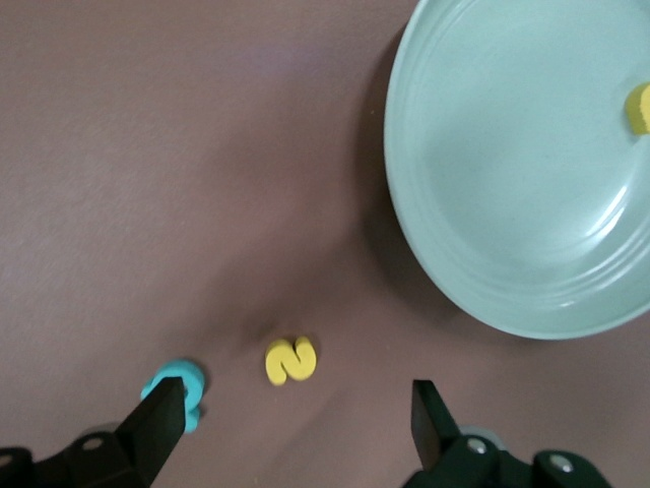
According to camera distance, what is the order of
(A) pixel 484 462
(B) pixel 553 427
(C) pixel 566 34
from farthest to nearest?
(B) pixel 553 427
(C) pixel 566 34
(A) pixel 484 462

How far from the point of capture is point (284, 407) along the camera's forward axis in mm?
204

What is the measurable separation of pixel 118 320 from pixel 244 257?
2.54 inches

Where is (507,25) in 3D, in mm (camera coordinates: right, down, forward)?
(85, -104, 185)

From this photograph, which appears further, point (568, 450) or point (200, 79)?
point (568, 450)

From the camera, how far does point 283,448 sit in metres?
0.208

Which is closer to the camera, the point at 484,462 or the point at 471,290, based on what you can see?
the point at 484,462

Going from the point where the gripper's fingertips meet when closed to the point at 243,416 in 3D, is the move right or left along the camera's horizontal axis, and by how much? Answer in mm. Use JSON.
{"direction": "left", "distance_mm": 32}

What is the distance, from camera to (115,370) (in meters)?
0.184

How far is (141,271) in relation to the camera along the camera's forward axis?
0.179m

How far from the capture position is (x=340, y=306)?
0.653ft

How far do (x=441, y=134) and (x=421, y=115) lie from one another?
1.4 cm

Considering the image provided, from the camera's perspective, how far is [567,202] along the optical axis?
208mm

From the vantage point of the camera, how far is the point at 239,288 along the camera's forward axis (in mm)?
188

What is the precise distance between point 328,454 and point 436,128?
180 millimetres

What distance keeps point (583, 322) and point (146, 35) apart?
25.0cm

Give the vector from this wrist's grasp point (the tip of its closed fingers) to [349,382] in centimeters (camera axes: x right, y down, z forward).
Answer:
(2.3, 1.3, 4.4)

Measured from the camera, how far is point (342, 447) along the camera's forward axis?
0.704 ft

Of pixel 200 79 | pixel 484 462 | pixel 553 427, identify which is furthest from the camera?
pixel 553 427

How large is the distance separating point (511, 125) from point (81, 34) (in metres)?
0.196

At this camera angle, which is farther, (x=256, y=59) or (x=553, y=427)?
(x=553, y=427)

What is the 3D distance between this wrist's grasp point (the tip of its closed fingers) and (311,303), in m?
0.045

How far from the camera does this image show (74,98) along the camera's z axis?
0.161m

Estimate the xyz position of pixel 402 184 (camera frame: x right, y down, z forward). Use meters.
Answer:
(0.033, -0.027, 0.174)

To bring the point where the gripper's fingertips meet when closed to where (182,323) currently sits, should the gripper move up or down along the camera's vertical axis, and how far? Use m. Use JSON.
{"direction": "up", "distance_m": 0.023}

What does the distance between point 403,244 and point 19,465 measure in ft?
0.535

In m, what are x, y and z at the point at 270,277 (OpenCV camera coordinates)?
(-0.027, 0.015, 0.190)
